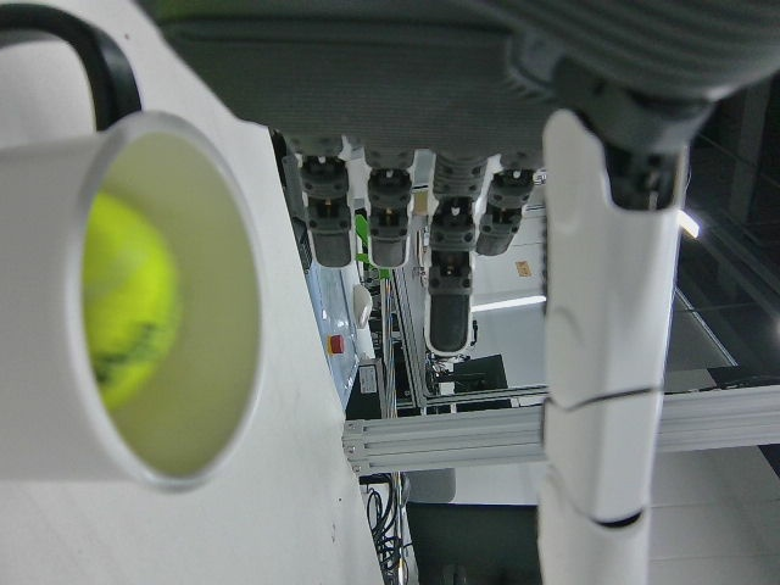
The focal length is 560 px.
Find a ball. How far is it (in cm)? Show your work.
Position in the image: (131, 293)
Edges: (127, 205), (136, 392)
Size in the image = √((136 − 127)² + (392 − 205)²) = 187 px
Physical size ≈ 4.3 cm
Depth = focal length × physical size / size in the image = 560 × 4.3 / 187 = 12.9 cm
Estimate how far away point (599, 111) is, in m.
0.07
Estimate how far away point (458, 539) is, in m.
0.99
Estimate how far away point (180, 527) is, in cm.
29.6
